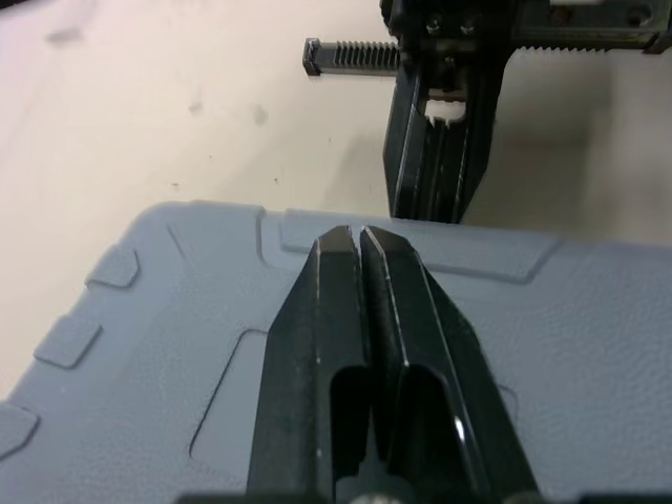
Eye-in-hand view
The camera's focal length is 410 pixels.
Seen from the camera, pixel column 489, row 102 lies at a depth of 13.3 cm.
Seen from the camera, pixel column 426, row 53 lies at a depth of 13.6 cm.
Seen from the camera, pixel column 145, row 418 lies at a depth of 9.3 cm.
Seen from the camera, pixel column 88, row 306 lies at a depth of 12.2 cm.
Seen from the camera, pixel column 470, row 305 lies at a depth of 9.5 cm.
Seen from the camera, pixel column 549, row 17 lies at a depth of 12.0 cm.
